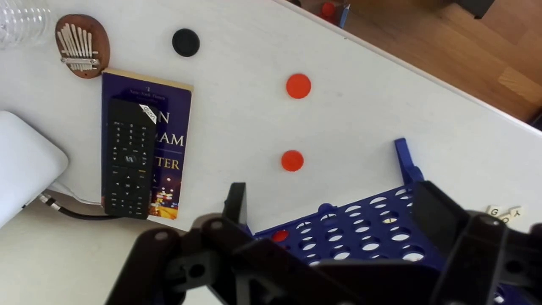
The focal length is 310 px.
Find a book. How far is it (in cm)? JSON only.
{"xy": [166, 94], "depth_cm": 37.6}
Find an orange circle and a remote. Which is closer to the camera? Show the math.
Orange circle: at (298, 85), depth ≈ 39.7 cm
Remote: at (132, 117), depth ≈ 35.7 cm
Depths: 35.7 < 39.7
Closer: remote
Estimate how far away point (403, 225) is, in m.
0.36
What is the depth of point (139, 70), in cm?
38.4
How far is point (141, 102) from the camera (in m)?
0.38
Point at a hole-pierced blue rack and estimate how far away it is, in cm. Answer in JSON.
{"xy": [364, 230], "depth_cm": 37.8}
